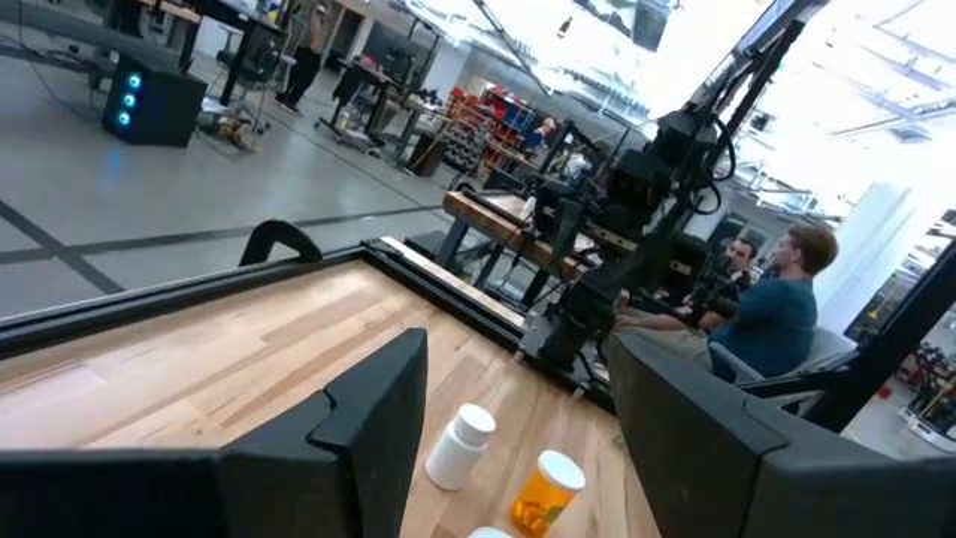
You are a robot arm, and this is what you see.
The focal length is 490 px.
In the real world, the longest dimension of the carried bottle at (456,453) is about 0.081 m.
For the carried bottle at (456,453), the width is 0.037 m.
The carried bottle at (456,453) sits 0.428 m from the camera.
